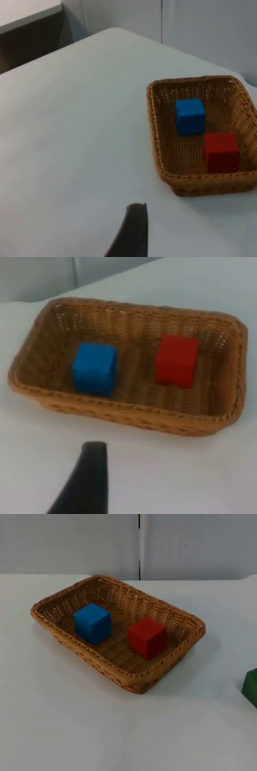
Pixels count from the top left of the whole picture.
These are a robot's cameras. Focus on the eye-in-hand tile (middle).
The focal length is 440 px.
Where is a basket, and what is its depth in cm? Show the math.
Position in the image: (129, 417)
Edges: (17, 353), (246, 379)
Apparent span = √((246 − 17)² + (379 − 353)²) = 230 px
Physical span ≈ 29.4 cm
Distance = focal length × physical span ÷ apparent span = 440 × 29.4 ÷ 230 = 56.2 cm
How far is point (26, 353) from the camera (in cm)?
59.9
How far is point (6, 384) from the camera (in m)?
0.646
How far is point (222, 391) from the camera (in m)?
0.564
